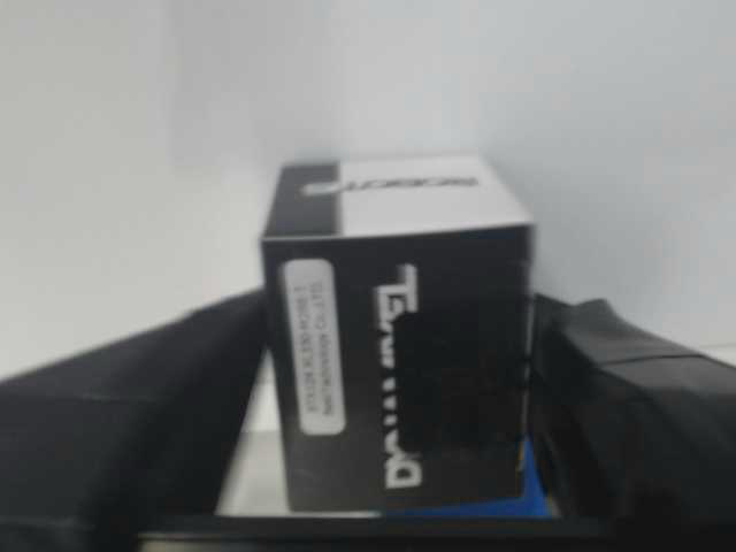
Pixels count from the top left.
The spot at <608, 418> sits 9.3 centimetres from the camera.
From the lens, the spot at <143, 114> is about 17.0 centimetres away.
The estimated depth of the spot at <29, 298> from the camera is 18.7 centimetres.
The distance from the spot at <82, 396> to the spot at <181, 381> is 1.5 centimetres.
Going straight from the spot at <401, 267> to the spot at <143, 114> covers 7.9 centimetres.
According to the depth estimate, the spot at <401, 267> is 12.7 centimetres from the camera.
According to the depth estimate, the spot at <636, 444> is 8.6 centimetres from the camera.
